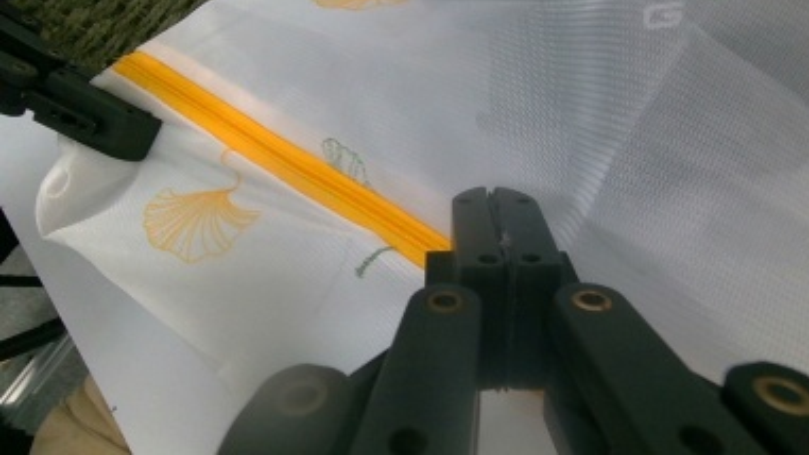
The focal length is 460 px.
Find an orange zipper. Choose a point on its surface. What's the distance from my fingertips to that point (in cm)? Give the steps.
Where the fingertips would meet: at (486, 226), depth ~ 11.2 cm
Orange zipper: at (264, 154), depth ~ 18.0 cm
Ahead = object depth - fingertip depth = 18.0 - 11.2 = 6.8 cm
Right of the fingertips ~ -8.1 cm
Down from the fingertips ~ -2.4 cm
Distance = sqrt(ahead**2 + right**2 + down**2) = sqrt(6.8**2 + (-8.1)**2 + (-2.4)**2) = 10.8 cm
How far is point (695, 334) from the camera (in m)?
0.14
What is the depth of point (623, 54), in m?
0.15
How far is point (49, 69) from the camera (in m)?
0.20
